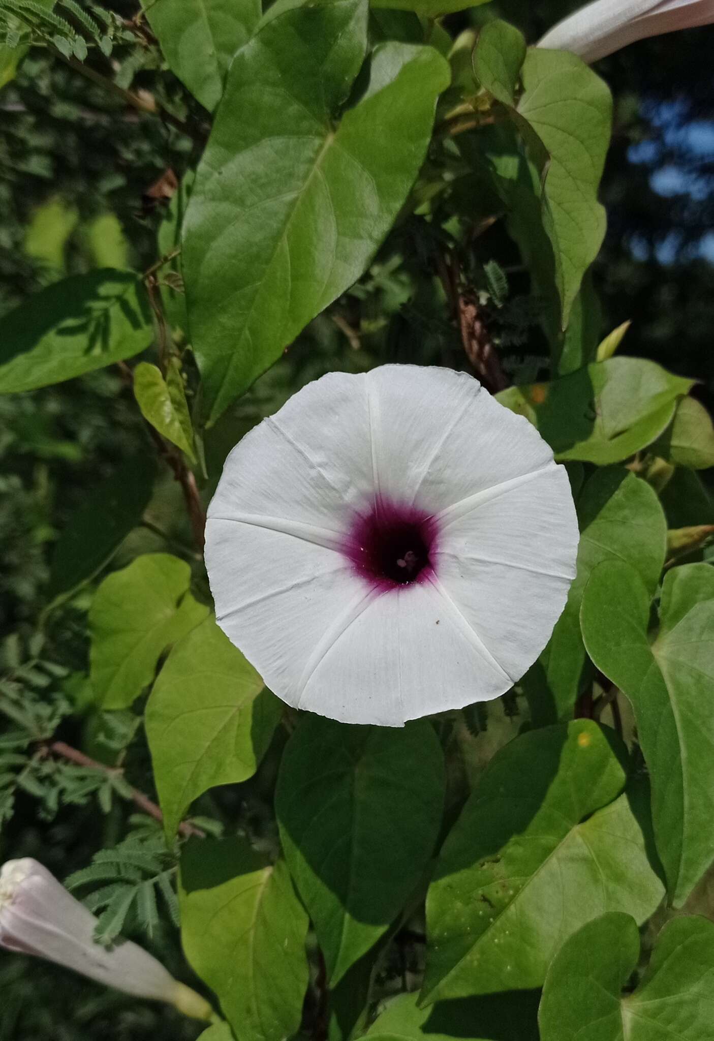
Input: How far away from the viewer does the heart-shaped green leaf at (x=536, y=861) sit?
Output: 241 millimetres
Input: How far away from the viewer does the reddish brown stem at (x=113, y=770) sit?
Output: 296 millimetres
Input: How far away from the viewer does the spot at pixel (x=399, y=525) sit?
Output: 239 millimetres
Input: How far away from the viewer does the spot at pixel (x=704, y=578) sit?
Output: 252 millimetres
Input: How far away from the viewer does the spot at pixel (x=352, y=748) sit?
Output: 258 millimetres
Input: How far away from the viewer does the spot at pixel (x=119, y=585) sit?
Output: 304 millimetres
